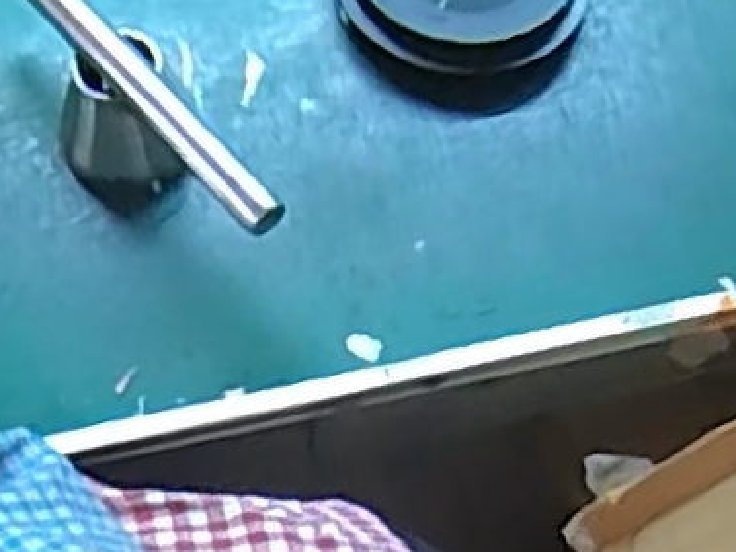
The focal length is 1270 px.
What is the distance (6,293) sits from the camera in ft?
1.772

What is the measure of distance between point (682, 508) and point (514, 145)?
29.1 centimetres

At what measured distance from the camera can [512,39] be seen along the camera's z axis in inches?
23.16

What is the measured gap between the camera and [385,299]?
54.9 centimetres

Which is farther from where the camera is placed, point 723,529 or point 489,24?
point 489,24

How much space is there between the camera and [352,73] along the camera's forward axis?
608mm

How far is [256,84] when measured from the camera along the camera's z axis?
0.605 metres

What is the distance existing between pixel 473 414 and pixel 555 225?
6.09 inches

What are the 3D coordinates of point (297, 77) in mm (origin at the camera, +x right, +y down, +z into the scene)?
(-34, -95, 604)

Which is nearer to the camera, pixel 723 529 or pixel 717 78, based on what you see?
pixel 723 529

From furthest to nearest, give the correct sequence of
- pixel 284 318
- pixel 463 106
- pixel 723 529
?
1. pixel 463 106
2. pixel 284 318
3. pixel 723 529

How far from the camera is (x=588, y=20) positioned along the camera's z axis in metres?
0.622

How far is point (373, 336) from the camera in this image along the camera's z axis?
54.1 cm

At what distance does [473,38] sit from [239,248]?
0.149 m

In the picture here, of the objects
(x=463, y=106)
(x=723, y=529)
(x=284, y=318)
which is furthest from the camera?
(x=463, y=106)

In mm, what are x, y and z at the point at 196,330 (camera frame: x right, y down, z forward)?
(-73, 23, 540)

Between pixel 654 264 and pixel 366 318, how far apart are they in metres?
0.130

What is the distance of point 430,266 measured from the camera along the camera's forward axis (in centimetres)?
55.5

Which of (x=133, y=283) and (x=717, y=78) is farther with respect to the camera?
(x=717, y=78)

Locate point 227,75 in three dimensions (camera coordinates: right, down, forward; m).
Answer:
(-0.067, -0.096, 0.606)

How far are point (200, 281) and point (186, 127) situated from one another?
71 millimetres

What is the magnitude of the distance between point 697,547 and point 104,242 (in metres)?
0.322

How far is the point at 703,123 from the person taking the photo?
0.601m
